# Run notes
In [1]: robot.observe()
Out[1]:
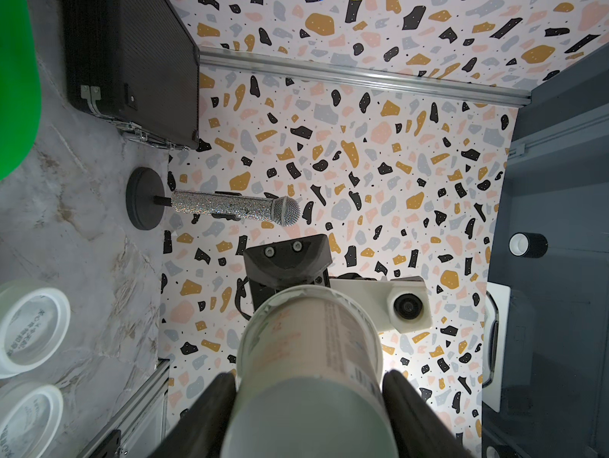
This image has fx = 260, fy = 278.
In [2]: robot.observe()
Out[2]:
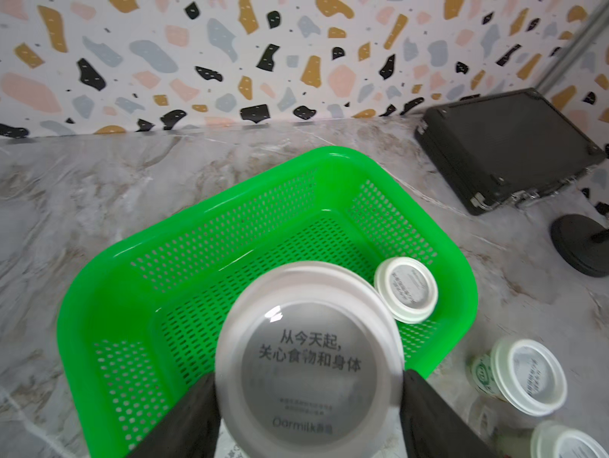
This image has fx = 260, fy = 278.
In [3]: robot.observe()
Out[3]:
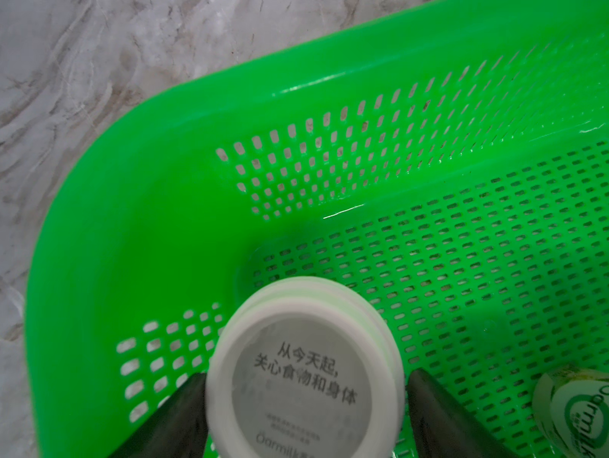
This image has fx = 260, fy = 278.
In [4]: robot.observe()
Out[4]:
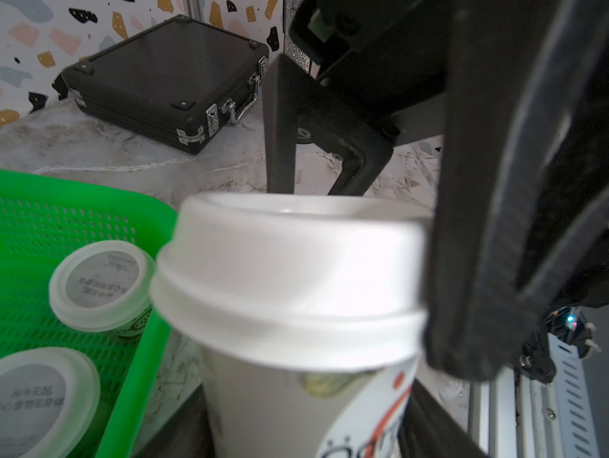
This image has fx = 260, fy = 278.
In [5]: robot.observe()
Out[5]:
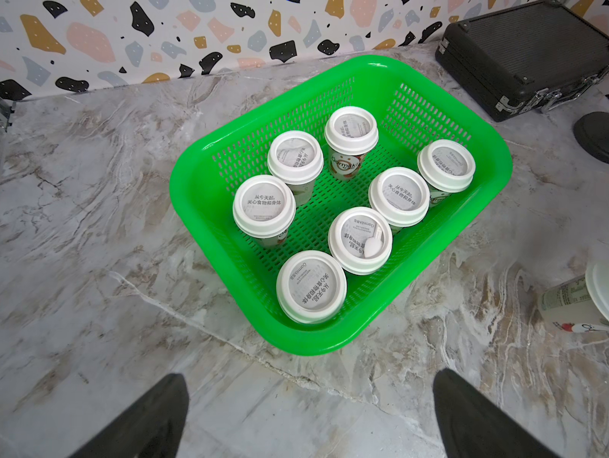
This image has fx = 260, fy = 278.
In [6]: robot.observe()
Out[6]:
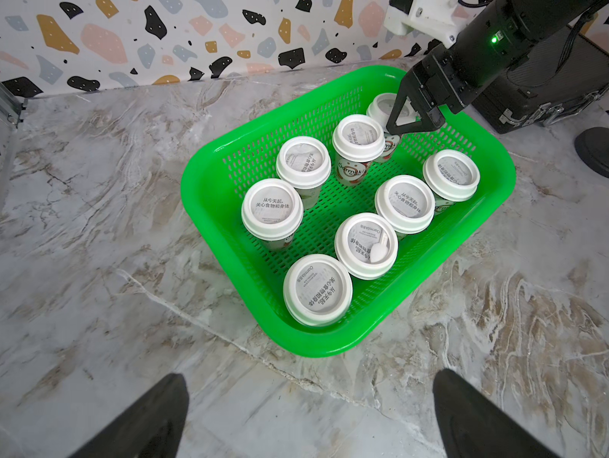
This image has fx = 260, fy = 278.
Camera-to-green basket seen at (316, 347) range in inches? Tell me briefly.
Depth: 8.6 inches.

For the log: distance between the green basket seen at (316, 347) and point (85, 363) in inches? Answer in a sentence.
That's roughly 10.6 inches.

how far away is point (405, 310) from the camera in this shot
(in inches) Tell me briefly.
13.0 inches from the camera.

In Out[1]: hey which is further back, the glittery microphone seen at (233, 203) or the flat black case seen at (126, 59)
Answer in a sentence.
The glittery microphone is further away.

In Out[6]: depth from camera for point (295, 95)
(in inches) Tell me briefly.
Looks like 20.0 inches.

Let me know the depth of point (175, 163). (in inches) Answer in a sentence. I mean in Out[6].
The camera is 16.5 inches from point (175, 163).

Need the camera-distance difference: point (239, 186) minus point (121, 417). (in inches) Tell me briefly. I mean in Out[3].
1.5 inches.

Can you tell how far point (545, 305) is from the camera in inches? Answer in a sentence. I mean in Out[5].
It's roughly 12.3 inches from the lens.

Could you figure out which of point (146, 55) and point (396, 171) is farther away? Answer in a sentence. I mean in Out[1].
Point (396, 171) is the farther one.

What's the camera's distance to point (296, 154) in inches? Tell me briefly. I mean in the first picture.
28.2 inches or so.

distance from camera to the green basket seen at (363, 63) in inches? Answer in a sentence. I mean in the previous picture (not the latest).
I'd estimate 15.3 inches.

